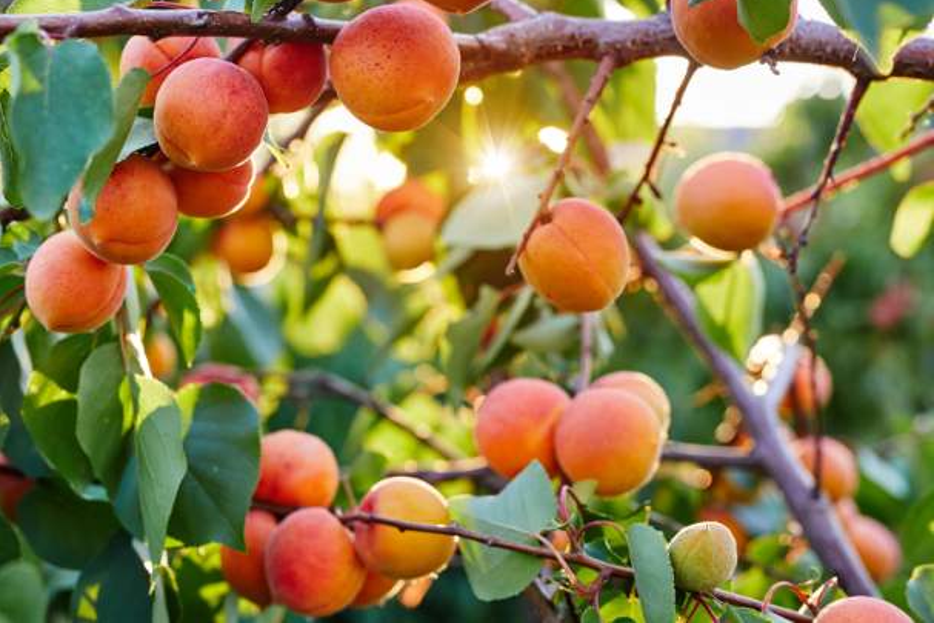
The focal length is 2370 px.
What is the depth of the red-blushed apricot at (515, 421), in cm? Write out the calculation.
Edges: (512, 378), (512, 478)
Actual size ≈ 4.3 cm
Apparent size = 478 - 378 = 100 px
Distance = focal length * actual size / apparent size = 2370 * 4.3 / 100 = 101.9 cm
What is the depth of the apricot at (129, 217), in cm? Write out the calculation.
Edges: (75, 233), (171, 181)
Actual size ≈ 4.1 cm
Apparent size = sqrt((171 - 75)^2 + (233 - 181)^2) = 109 px
Distance = focal length * actual size / apparent size = 2370 * 4.1 / 109 = 89.1 cm
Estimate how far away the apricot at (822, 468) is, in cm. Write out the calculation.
Edges: (806, 436), (849, 498)
Actual size ≈ 3.9 cm
Apparent size = sqrt((849 - 806)^2 + (498 - 436)^2) = 75 px
Distance = focal length * actual size / apparent size = 2370 * 3.9 / 75 = 123.2 cm
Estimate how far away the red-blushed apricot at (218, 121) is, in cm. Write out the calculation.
Edges: (153, 114), (269, 114)
Actual size ≈ 4.2 cm
Apparent size = 269 - 153 = 116 px
Distance = focal length * actual size / apparent size = 2370 * 4.2 / 116 = 85.8 cm
